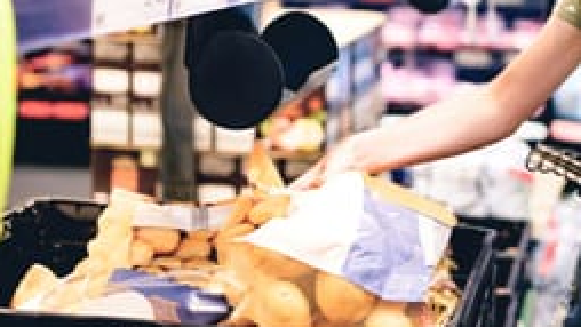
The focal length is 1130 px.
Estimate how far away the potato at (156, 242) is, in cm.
161.7
